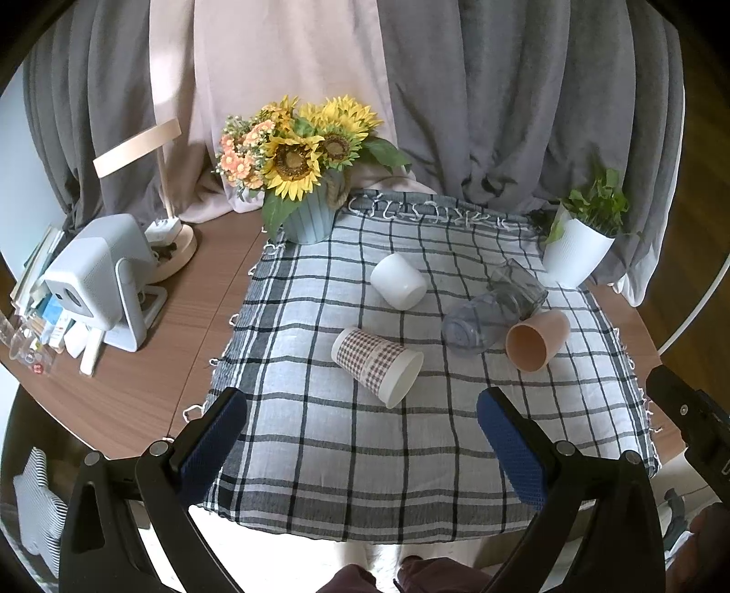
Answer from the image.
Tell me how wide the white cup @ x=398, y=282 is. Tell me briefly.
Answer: That'd be about 8.3 centimeters.
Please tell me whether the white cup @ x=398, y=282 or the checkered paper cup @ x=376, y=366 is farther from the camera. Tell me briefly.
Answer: the white cup
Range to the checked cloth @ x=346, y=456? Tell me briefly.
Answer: The checked cloth @ x=346, y=456 sits about 28.1 centimeters away.
